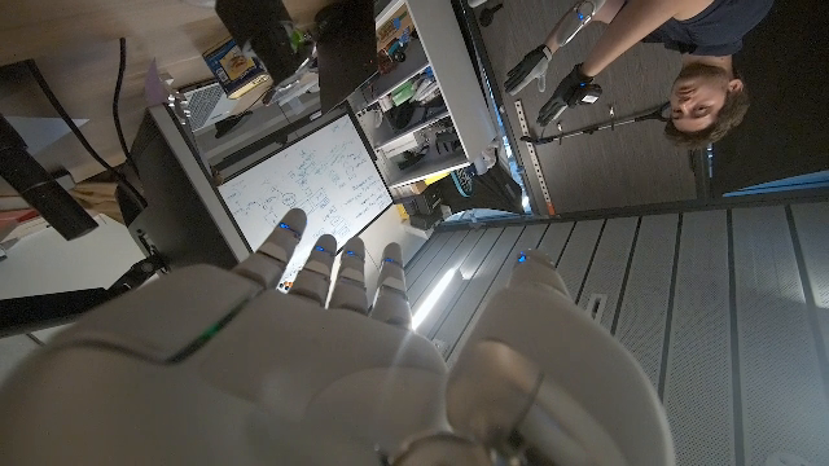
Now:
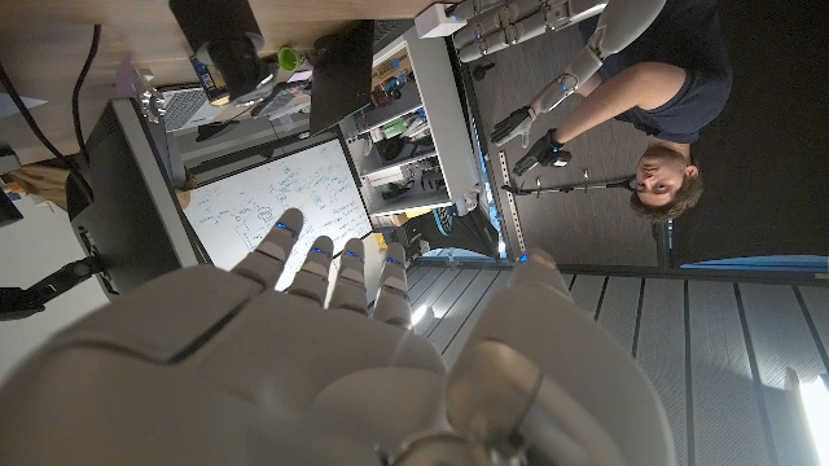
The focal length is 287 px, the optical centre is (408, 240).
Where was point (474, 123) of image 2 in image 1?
[486, 74]
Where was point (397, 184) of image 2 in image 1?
[412, 152]
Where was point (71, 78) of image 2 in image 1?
[106, 94]
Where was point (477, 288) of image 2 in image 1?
[503, 246]
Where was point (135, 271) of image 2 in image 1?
[192, 262]
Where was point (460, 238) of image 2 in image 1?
[481, 198]
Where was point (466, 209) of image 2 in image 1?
[486, 166]
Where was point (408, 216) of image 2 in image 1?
[427, 183]
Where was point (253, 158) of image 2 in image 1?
[270, 146]
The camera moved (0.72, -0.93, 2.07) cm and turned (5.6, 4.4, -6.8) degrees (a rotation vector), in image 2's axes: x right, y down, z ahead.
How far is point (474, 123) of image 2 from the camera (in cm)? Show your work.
In image 1: (486, 74)
Lens distortion: small, but non-square pixels can throw off triangulation
Depth by eye ≈ 202.0 cm
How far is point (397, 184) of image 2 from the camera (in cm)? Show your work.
In image 1: (412, 152)
Lens distortion: small
Without the rotation = (412, 152) rotated by (-5.6, -4.4, 6.8) degrees = (399, 182)
Disparity in x = 399 - 397 = 2 px, too small to triangulate
Depth by eye ≈ 232.7 cm
